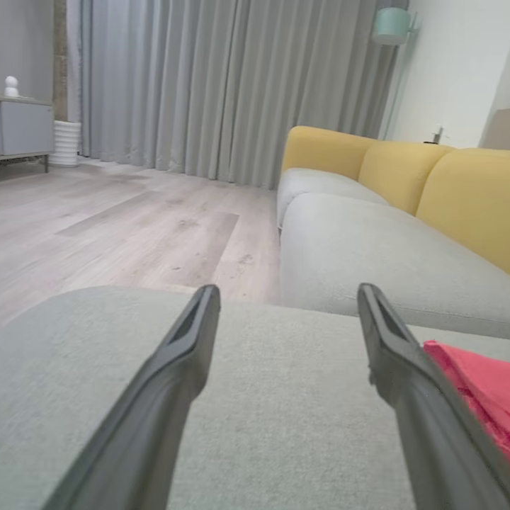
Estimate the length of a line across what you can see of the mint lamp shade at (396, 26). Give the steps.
Real size ≈ 26.9 cm
Endpoints: (375, 23), (408, 29)
Size in the image = √((408 - 375)² + (29 - 23)²) = 34 px
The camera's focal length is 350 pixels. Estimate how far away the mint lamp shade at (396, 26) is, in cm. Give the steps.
Distance = focal length · real size / size in the image = 350 · 26.9 / 34 = 276.9 cm
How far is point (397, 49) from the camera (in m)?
3.265
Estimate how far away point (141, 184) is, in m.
2.733
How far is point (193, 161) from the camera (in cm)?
353.4
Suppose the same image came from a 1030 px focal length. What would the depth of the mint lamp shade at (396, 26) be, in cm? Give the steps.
Distance = focal length · real size / size in the image = 1030 · 26.9 / 34 = 814.9 cm
